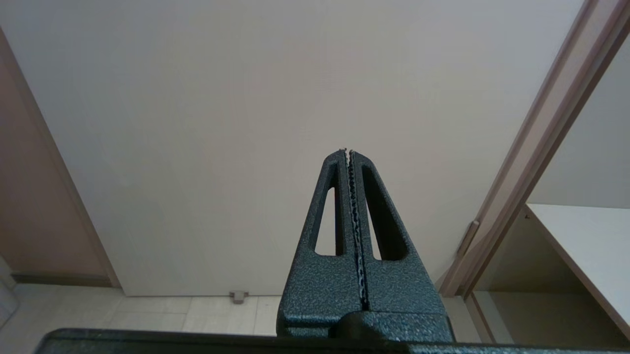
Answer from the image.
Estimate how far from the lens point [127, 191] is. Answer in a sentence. Point [127, 191] sits about 70 cm away.
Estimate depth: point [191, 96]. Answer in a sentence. The depth is 57 cm.
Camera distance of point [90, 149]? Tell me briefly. Roughly 63 cm from the viewpoint.
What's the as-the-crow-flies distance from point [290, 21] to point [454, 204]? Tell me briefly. Just about 54 cm.
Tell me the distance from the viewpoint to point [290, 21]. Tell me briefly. 50 cm from the camera.
